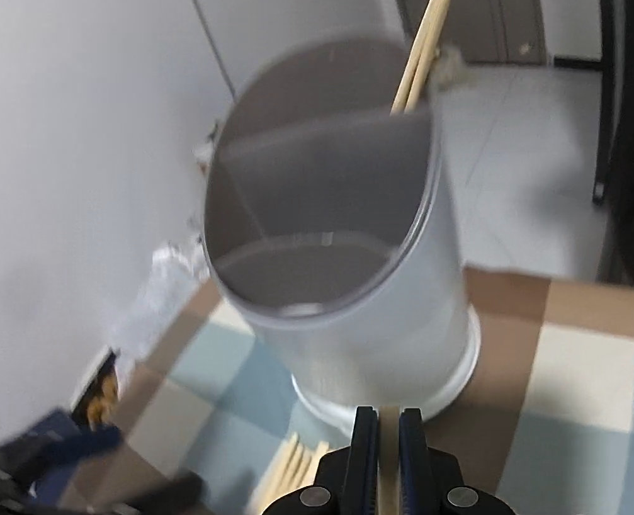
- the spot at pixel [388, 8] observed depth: 202 centimetres.
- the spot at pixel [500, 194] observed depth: 99 centimetres.
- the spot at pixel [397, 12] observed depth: 202 centimetres.
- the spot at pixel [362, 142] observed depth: 16 centimetres.
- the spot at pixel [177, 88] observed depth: 108 centimetres.
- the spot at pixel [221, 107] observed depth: 124 centimetres.
